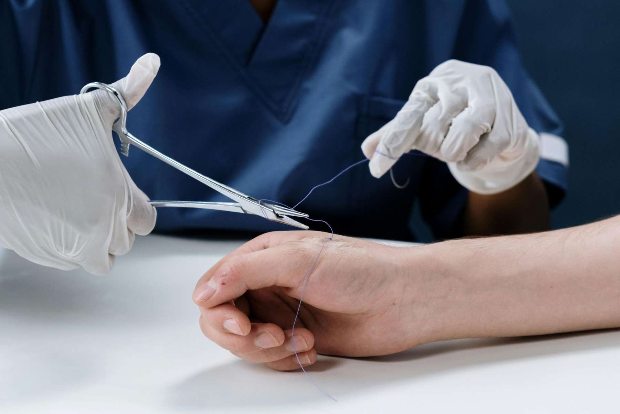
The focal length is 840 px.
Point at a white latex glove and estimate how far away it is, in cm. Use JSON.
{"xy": [461, 128], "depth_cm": 46.2}
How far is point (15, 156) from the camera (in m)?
0.37
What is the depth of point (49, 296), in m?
0.44
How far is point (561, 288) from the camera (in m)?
0.40
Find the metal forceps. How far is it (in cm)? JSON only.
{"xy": [221, 188], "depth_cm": 39.2}
